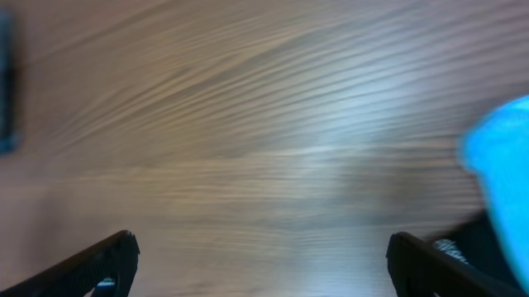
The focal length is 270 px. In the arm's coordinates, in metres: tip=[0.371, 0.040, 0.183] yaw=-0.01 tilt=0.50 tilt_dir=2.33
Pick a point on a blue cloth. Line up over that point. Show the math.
Blue cloth: pixel (494, 144)
Spot straight below the gripper: (330, 168)
Offset right in the image ≈ 0.133 m
Offset up in the image ≈ 0.028 m
Image right, in the arm's axes = (cos(yaw), sin(yaw)) = (cos(-0.01), sin(-0.01)) = (1.000, -0.010)
Image up, in the arm's axes = (-sin(yaw), cos(yaw)) = (0.010, 1.000)
Move = offset right · image right + offset up · image up = 0.133 · (1.000, -0.010) + 0.028 · (0.010, 1.000) = (0.133, 0.027) m
Goal = tip + move = (0.371, 0.040) + (0.133, 0.027) = (0.504, 0.067) m
Length of the move = √(0.133² + 0.027²) = 0.136 m
Lined up to begin with (within 0.02 m)? 0.136 ≥ 0.02, so no
